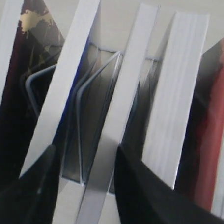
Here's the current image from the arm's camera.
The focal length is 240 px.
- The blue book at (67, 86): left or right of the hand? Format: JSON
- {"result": "left"}
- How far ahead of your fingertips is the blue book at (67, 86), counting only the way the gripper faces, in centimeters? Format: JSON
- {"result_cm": 3.0}
